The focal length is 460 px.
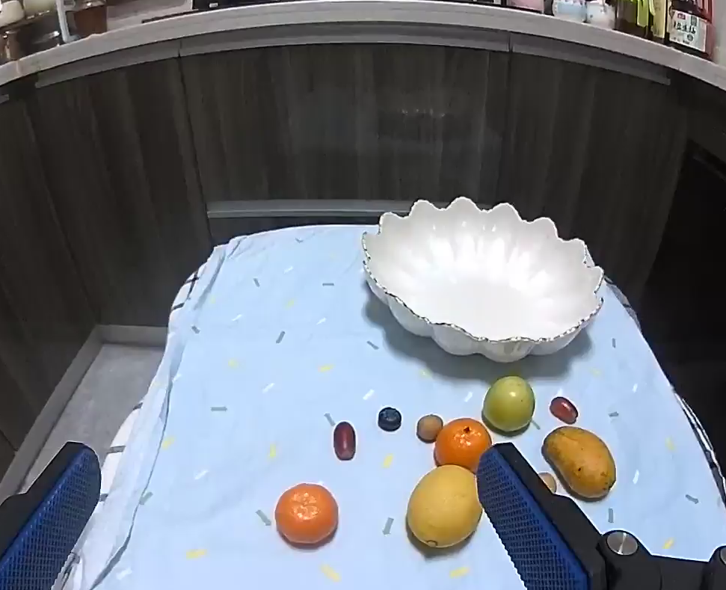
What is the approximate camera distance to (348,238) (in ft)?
2.191

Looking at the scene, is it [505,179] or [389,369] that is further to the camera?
[505,179]

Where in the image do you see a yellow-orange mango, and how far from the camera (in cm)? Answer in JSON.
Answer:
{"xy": [580, 462], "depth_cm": 33.2}

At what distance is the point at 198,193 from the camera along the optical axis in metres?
0.877

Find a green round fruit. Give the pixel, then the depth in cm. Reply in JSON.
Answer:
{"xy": [509, 404], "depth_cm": 38.0}

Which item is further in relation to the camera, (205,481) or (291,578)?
(205,481)

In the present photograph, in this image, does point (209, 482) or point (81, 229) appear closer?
point (209, 482)

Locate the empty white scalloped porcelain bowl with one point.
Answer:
(474, 324)

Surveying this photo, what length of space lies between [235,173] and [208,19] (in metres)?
0.312

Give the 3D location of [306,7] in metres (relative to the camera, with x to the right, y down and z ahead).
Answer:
(-0.075, -0.475, 0.650)

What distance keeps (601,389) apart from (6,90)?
1.111 m

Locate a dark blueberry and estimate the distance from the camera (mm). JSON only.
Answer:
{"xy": [389, 419], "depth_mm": 396}

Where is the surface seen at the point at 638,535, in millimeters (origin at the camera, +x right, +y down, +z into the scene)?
(240, 192, 296)

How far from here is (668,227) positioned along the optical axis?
82.7 cm

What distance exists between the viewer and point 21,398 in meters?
0.769

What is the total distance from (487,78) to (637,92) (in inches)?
12.59

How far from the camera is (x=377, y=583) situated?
27.8cm

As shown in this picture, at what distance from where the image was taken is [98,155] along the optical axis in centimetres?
81.5

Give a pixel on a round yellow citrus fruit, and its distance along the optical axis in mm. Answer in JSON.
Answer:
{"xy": [444, 507], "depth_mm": 285}

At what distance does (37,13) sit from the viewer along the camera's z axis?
2.968 ft

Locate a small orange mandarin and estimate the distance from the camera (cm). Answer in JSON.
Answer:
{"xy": [307, 514], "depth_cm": 29.3}

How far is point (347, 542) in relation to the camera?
0.305 metres

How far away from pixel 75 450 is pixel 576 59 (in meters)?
0.903
